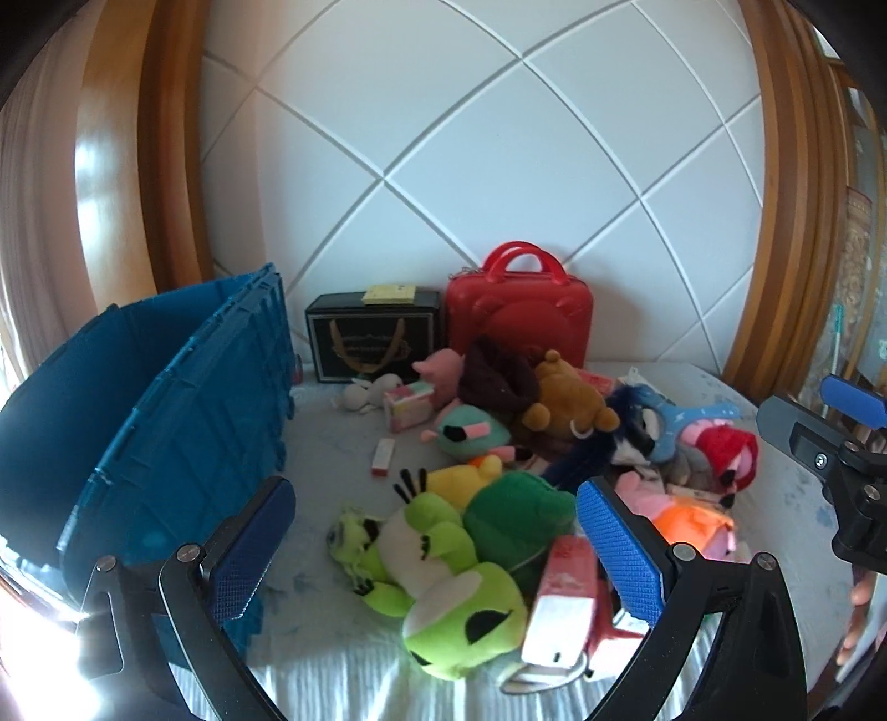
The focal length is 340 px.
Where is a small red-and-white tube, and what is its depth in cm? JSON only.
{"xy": [385, 455], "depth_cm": 55.0}
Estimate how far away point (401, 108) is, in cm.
54.7
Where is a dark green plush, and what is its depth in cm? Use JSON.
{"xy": [515, 516], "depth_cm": 32.9}
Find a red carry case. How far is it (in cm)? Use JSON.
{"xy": [521, 316], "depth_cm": 62.0}
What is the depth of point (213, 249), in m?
0.69
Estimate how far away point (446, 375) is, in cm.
62.4
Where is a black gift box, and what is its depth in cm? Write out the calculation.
Position in the image: (371, 344)
Opposite edges: (307, 335), (443, 331)
Apparent size = √((443 − 307)² + (335 − 331)²) = 136 px
Physical size ≈ 28.9 cm
Depth = focal length × physical size / apparent size = 340 × 28.9 / 136 = 72.2 cm
